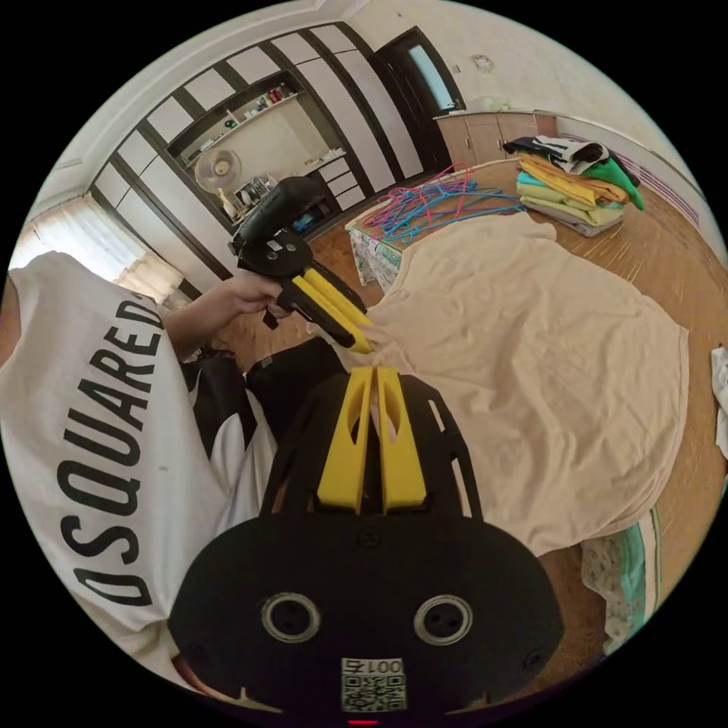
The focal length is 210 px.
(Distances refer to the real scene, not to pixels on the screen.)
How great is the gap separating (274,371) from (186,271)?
295.8cm

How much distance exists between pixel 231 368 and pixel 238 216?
2543 mm

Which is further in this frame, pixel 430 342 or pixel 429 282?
pixel 429 282

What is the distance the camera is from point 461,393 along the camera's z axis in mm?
243

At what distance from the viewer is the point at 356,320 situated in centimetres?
19.9

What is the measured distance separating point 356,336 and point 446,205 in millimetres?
622

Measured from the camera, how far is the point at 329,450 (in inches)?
2.85

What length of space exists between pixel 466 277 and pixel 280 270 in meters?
0.303

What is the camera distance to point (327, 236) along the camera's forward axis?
2.208 metres

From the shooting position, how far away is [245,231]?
166mm

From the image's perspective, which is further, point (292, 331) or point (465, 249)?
point (292, 331)

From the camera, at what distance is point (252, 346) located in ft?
5.600

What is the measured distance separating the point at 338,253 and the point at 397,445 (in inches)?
83.76

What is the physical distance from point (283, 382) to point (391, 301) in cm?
22.7

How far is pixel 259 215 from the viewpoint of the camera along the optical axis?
150 millimetres

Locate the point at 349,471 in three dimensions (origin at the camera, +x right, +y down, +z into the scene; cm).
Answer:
(-0.5, 3.4, 6.6)

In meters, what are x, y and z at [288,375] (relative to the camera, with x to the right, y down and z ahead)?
(-0.107, 0.008, 0.286)

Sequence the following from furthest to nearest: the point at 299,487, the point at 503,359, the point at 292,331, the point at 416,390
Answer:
the point at 292,331, the point at 503,359, the point at 416,390, the point at 299,487

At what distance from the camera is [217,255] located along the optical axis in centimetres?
201.5

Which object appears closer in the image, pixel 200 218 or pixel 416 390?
pixel 416 390

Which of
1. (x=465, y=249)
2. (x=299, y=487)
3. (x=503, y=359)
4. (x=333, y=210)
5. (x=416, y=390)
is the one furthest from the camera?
(x=333, y=210)

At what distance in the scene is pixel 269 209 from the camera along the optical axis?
14.3cm

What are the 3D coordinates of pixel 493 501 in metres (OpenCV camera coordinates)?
(0.126, 0.129, 0.163)
